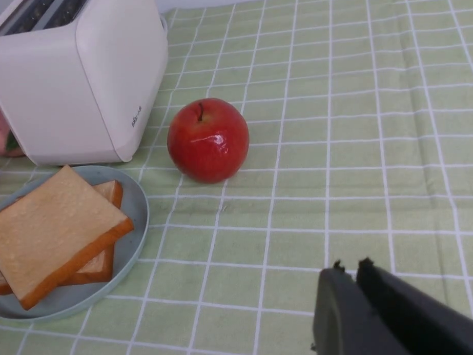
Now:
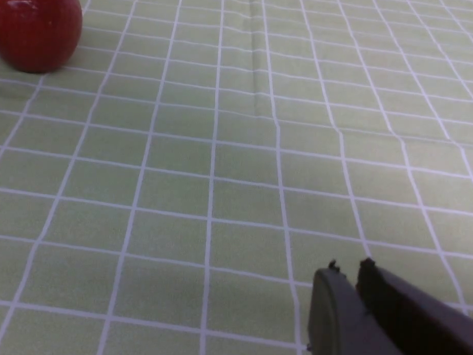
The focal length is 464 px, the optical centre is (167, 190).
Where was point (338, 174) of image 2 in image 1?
out of view
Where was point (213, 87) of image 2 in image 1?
[379, 166]
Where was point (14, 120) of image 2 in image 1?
[210, 234]
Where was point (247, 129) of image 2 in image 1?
[421, 212]
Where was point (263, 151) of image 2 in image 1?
[441, 236]
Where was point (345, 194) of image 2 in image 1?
out of view
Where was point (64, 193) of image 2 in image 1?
[264, 305]
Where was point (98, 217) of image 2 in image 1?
[297, 326]
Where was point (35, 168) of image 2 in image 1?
[236, 281]
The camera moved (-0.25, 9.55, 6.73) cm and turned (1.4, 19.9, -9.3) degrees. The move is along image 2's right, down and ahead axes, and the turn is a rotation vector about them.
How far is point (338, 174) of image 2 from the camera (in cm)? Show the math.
Same point in image 1: out of view, so can't triangulate
Depth by eye ≈ 32.3 cm
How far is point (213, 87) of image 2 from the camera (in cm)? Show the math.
Same point in image 1: (379, 166)
Lens distortion: small
With the camera's turn undone = (379, 166) rotated by (-1.4, -19.9, 9.3) degrees = (205, 198)
Disparity in y = 198 − 87 = 111 px
Pixels from centre = 198 − 190 = 8 px
Depth = (focal length × move down − pixels from centre × move ahead) / disparity = (464 × 9.55 − 8 × 6.73) / 111 = (4431.2 − 53.84) / 111 = 4377.36 / 111 = 39.4 cm
